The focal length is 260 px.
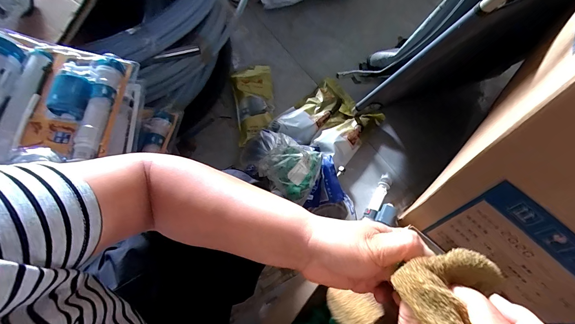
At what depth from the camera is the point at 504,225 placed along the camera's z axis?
20.34 inches

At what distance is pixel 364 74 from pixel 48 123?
34.36 inches

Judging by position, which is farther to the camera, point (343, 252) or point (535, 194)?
point (535, 194)

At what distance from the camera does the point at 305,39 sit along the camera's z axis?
143.8cm

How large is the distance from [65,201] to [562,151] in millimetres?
575

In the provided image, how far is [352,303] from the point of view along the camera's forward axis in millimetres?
327

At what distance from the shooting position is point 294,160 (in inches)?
26.29

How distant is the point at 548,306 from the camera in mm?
512

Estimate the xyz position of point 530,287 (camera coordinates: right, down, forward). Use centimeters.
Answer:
(48.7, 25.3, 52.8)

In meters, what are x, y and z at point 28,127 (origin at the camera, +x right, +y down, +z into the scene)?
(-0.402, -0.053, 0.408)

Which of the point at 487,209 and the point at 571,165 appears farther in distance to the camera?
the point at 487,209

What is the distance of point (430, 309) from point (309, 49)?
5.044 feet

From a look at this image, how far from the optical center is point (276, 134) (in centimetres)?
79.6

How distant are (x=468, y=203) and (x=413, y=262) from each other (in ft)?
1.470

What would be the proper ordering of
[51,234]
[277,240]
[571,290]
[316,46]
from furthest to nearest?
[316,46] → [571,290] → [277,240] → [51,234]

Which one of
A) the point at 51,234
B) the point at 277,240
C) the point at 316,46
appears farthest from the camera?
the point at 316,46

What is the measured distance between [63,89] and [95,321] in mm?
380

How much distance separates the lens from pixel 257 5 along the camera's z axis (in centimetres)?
107.7

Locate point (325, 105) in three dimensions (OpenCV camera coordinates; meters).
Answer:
(0.140, -0.209, 0.968)

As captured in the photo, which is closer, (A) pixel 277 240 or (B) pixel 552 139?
(A) pixel 277 240

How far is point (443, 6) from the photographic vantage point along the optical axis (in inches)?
25.08

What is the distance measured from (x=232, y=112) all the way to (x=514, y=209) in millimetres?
823

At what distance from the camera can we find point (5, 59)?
1.315ft
